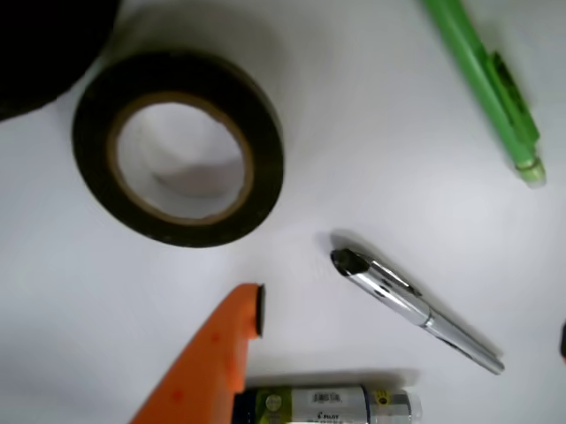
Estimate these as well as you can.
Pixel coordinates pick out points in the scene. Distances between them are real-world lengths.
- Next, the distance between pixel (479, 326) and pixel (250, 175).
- ~0.148 meters
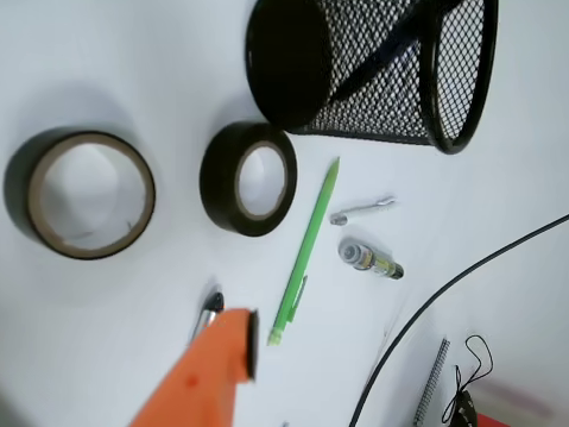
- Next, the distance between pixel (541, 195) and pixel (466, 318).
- ~0.332 meters
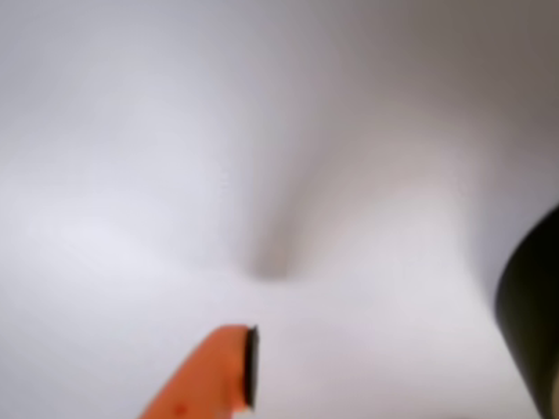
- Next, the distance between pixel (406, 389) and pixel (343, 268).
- ~0.031 meters
